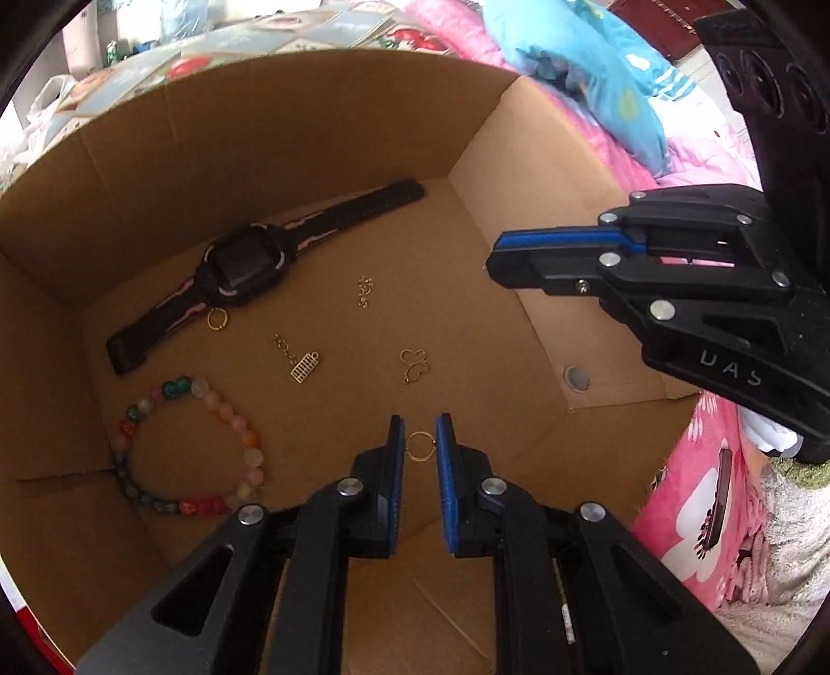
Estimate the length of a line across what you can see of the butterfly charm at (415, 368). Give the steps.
Actual size ≈ 1.7 cm
Endpoints: (413, 350), (417, 381)
Apparent size = √((417 - 413)² + (381 - 350)²) = 31 px
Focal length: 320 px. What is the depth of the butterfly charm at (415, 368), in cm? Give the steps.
Distance from the camera = focal length · actual size / apparent size = 320 · 1.7 / 31 = 17.5 cm
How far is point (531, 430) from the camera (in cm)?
19.3
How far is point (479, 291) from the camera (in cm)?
20.3
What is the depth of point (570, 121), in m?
0.120
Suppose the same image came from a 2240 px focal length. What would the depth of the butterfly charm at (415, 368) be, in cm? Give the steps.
Distance from the camera = focal length · actual size / apparent size = 2240 · 1.7 / 31 = 122.8 cm
